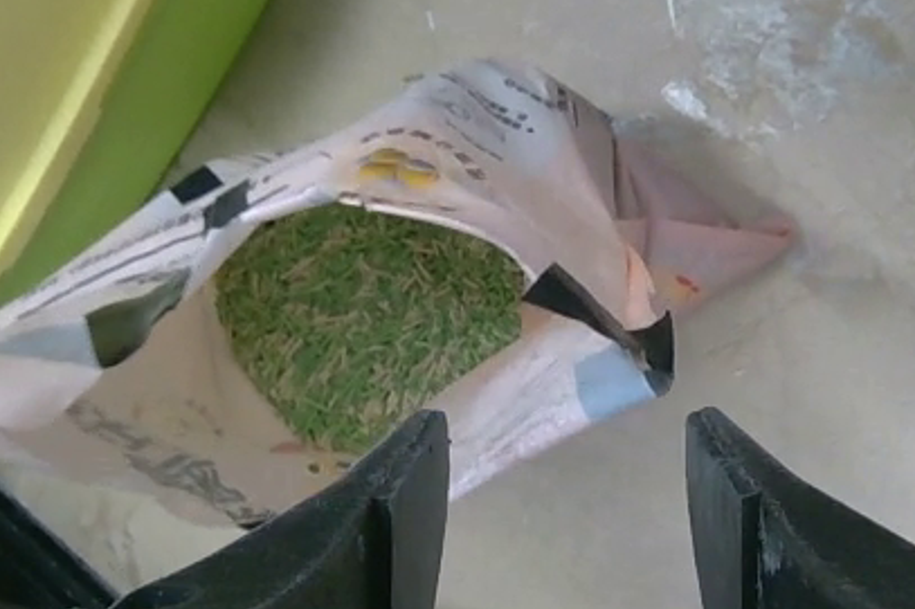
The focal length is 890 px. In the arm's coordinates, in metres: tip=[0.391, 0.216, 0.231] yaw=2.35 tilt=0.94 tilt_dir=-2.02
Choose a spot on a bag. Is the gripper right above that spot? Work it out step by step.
Bag: pixel (70, 353)
Going straight down, the gripper lands at: (635, 403)
Error right in the picture ≈ -0.125 m
Error up in the picture ≈ 0.010 m
Picture right, in the arm's axes = (cos(yaw), sin(yaw)) = (cos(2.35), sin(2.35)) = (-0.703, 0.711)
Picture up, in the arm's axes = (-sin(yaw), cos(yaw)) = (-0.711, -0.703)
Move = error right * picture right + error up * picture up = -0.125 * (-0.703, 0.711) + 0.010 * (-0.711, -0.703) = (0.081, -0.096) m
Target = tip + move = (0.391, 0.216) + (0.081, -0.096) = (0.472, 0.120) m
Distance to move = sqrt(0.081^2 + (-0.096)^2) = 0.126 m
Lined up (within 0.02 m)? 0.126 >= 0.02, so no
